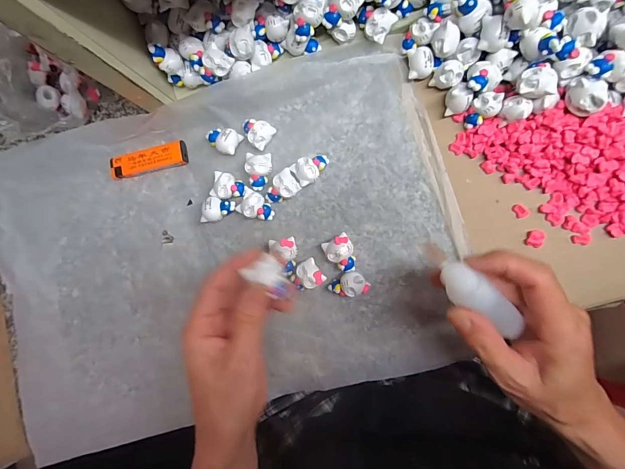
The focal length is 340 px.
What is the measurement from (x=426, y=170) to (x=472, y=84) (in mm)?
77

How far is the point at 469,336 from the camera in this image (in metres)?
0.221

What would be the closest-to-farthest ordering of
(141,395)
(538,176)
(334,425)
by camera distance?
1. (538,176)
2. (141,395)
3. (334,425)

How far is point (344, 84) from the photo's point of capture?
1.085 ft

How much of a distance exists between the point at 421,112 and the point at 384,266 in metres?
0.147

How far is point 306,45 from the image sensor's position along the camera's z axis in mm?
310

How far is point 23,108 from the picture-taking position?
0.304 metres

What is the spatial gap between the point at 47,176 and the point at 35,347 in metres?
0.182

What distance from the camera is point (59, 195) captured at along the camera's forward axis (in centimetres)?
35.2

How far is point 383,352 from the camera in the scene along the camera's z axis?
31.8cm

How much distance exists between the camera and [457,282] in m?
0.214

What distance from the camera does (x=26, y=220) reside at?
0.349m

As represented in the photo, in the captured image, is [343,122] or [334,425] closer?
[343,122]

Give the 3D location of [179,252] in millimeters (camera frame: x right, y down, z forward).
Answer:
(-135, 17, 336)

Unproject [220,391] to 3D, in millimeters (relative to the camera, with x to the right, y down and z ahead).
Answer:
(-61, 102, 223)

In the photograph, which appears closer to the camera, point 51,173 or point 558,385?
point 558,385

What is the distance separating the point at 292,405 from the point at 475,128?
1.319ft

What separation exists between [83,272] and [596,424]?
44.9cm

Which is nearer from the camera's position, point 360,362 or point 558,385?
point 558,385

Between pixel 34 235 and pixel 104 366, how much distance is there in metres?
0.160

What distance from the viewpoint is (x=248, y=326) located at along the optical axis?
0.758 ft

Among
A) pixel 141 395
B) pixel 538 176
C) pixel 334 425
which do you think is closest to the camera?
pixel 538 176

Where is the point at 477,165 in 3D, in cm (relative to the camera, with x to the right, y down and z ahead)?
(14.7, -6.2, 31.2)
